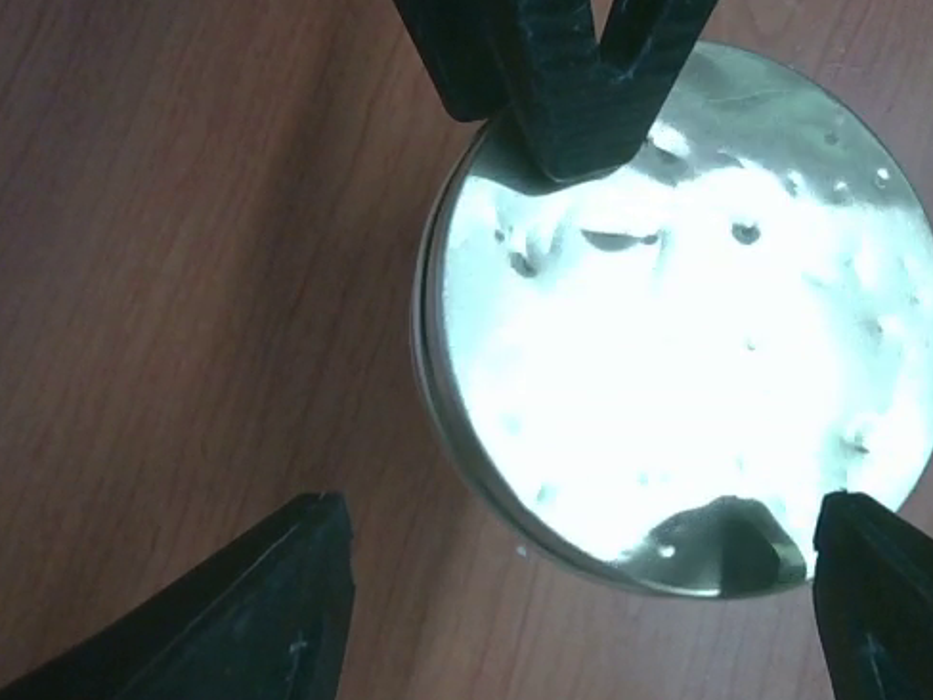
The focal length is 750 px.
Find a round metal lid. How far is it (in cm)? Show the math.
Position in the image: (694, 343)
Edge pixels: (622, 170), (785, 586)
Size in the image = √((785 - 622)² + (586 - 170)²) = 447 px
Actual size ≈ 6.0 cm
Distance from the camera = focal length · actual size / size in the image = 750 · 6.0 / 447 = 10.1 cm
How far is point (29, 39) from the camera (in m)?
0.162
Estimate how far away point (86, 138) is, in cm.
16.2
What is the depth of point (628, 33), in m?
0.093
